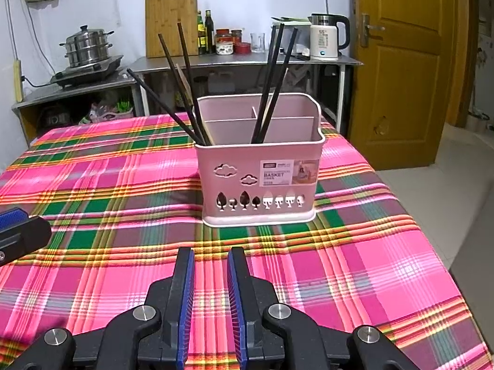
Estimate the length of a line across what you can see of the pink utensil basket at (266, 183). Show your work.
Actual size ≈ 14.0 cm
Edge pixels: (198, 162), (321, 156)
Apparent size = √((321 - 198)² + (162 - 156)²) = 123 px
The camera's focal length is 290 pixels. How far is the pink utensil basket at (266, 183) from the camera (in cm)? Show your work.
Depth = focal length × actual size / apparent size = 290 × 14.0 / 123 = 33.0 cm
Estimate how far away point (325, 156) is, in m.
0.49
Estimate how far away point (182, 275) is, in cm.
10.1
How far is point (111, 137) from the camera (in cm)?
66.1
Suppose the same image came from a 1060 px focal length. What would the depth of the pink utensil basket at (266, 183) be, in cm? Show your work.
Depth = focal length × actual size / apparent size = 1060 × 14.0 / 123 = 120.7 cm
